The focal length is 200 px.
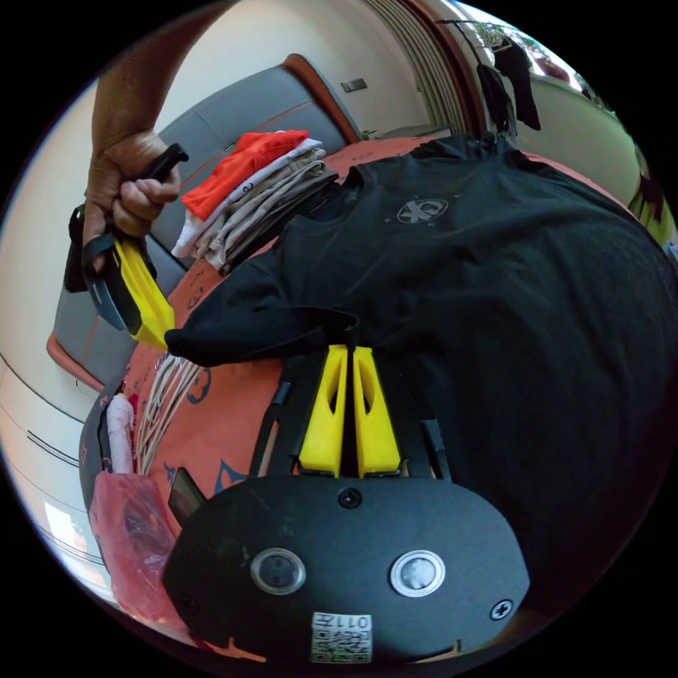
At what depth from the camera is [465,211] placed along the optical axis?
0.27 m

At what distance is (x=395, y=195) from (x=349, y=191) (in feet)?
0.62

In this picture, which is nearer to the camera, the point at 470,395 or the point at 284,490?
the point at 284,490

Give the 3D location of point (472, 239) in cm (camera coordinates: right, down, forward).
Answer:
(19.1, -15.7, 23.2)

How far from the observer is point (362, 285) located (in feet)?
0.92

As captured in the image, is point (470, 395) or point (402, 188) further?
point (402, 188)

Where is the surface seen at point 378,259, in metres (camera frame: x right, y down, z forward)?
(0.057, -0.139, 0.299)

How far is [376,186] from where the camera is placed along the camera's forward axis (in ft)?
1.48

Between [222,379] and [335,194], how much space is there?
0.62 m

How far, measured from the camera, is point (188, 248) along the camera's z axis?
18.61 inches

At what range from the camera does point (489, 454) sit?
0.13m

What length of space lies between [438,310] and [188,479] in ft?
1.74

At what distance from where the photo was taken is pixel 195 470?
0.28 meters

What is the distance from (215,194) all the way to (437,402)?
29.38 inches

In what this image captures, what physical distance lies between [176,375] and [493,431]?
2.262ft

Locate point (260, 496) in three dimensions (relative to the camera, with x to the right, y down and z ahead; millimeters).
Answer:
(-24, 44, 46)

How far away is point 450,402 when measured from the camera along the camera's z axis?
0.17 metres

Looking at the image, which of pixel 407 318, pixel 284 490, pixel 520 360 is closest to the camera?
pixel 284 490

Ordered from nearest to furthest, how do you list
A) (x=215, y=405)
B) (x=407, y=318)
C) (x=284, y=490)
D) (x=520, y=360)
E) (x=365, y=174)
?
(x=284, y=490)
(x=520, y=360)
(x=407, y=318)
(x=215, y=405)
(x=365, y=174)

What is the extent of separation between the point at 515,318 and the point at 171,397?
69.6 cm

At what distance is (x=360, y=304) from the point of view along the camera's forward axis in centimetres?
26.9

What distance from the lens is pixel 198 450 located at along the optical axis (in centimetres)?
30.1

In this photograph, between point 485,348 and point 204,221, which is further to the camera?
point 204,221
